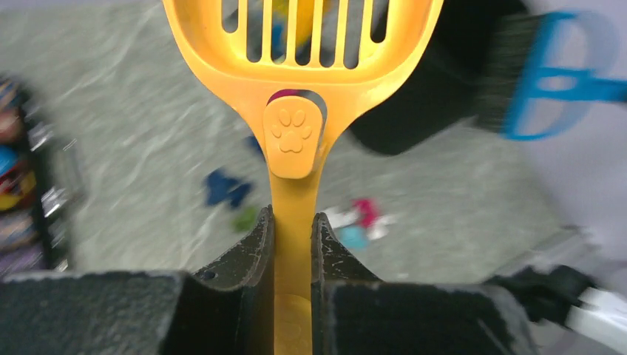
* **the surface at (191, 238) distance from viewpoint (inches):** 18.7
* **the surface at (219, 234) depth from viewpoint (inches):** 19.2
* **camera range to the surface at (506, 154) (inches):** 27.9
